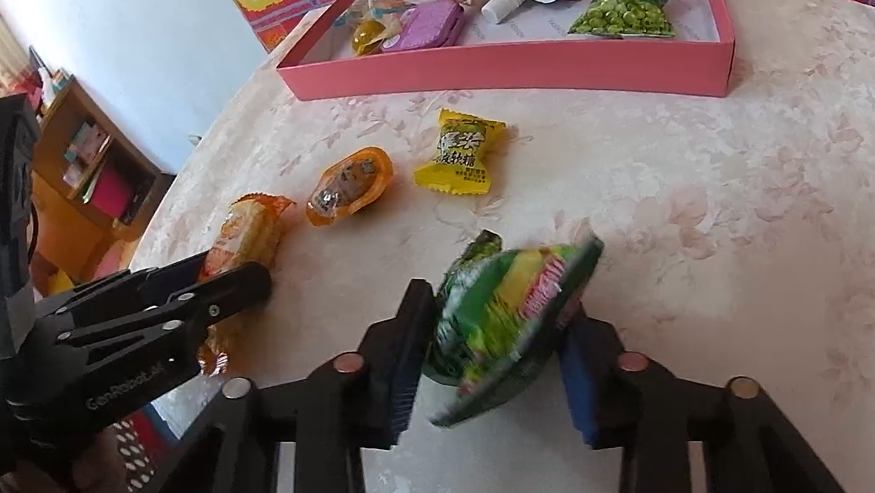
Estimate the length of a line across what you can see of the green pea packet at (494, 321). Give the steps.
True span ≈ 3.4 cm
Opposite edges: (436, 298), (556, 347)
Span in the image = √((556 − 436)² + (347 − 298)²) = 130 px
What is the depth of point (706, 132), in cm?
15.1
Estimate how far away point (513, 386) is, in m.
0.089
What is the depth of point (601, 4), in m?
0.178
